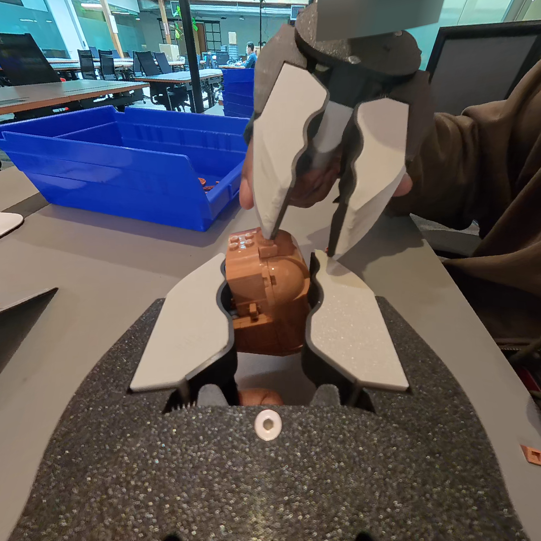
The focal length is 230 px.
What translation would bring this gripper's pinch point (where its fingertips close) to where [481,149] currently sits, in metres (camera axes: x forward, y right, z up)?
(0.108, 0.235, 0.124)

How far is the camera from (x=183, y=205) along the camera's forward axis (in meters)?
0.283

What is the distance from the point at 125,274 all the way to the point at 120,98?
10.760 feet

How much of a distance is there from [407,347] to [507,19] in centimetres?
349.3

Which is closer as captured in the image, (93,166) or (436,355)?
(436,355)

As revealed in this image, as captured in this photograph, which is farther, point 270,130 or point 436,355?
point 270,130

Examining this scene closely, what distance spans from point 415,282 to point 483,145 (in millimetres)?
166

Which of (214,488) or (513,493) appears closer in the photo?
(214,488)

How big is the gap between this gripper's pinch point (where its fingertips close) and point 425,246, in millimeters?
269

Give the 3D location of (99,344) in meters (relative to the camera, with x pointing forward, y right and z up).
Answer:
(0.188, -0.142, -0.061)

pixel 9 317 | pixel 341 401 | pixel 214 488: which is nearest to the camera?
pixel 214 488

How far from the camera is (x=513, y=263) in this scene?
7.89 inches

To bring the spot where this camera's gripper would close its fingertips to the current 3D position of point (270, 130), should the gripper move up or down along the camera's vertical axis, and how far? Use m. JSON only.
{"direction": "up", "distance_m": 0.054}

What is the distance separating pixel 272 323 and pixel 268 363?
89 mm

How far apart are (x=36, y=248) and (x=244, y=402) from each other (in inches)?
13.05

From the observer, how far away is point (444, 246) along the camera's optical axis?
1.444ft

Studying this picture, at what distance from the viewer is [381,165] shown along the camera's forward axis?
0.104 m

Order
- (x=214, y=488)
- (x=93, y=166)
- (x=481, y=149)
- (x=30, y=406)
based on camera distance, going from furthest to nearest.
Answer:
(x=93, y=166) > (x=481, y=149) > (x=30, y=406) > (x=214, y=488)

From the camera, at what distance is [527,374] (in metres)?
0.183

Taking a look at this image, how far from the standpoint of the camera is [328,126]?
148 millimetres

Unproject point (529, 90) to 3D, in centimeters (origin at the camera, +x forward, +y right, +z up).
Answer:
(21.8, 24.8, 17.2)

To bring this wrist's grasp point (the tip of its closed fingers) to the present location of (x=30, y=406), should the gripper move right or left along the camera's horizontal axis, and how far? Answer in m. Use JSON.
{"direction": "left", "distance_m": 0.162}

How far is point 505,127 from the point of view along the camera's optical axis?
232 millimetres

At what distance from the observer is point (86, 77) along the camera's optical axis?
3932 mm

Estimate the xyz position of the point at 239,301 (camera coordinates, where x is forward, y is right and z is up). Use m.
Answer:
(0.108, -0.015, -0.015)

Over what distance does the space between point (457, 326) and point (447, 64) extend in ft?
2.785

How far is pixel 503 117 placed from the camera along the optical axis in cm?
23.1
